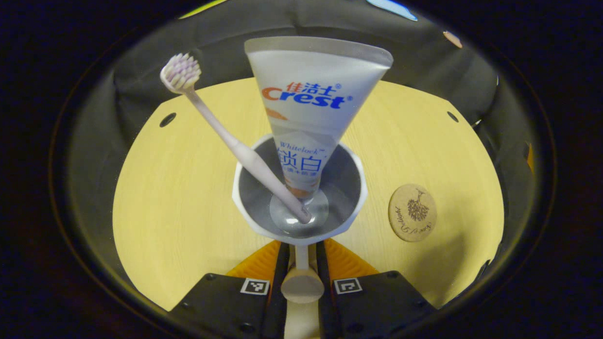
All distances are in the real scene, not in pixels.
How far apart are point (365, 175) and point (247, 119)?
238 mm

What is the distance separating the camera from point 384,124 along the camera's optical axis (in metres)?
0.28

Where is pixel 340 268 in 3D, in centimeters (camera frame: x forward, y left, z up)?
(8.1, -2.6, -7.4)

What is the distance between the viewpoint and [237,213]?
0.18m

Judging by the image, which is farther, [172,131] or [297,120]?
[172,131]

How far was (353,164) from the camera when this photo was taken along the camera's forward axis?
3.75 inches

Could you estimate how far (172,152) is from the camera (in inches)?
9.17

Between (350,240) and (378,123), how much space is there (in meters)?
0.25

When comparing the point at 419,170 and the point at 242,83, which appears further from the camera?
the point at 242,83

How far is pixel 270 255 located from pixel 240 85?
45.5 cm

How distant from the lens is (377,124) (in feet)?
0.90

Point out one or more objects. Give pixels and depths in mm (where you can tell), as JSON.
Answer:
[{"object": "round wooden coaster", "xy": [412, 212], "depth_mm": 181}, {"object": "light wooden desktop", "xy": [181, 190], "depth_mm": 194}, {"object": "white toothpaste tube", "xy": [312, 97]}, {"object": "pale toothbrush", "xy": [215, 127]}, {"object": "white cup", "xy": [356, 190]}]

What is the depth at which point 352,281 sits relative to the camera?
0.06 m

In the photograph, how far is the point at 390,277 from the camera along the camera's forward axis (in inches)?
2.26

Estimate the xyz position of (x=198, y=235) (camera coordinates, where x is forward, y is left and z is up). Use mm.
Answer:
(161, 142, -101)

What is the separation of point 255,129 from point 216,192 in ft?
0.45

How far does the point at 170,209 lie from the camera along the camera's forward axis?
0.18 meters

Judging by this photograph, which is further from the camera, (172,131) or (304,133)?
(172,131)
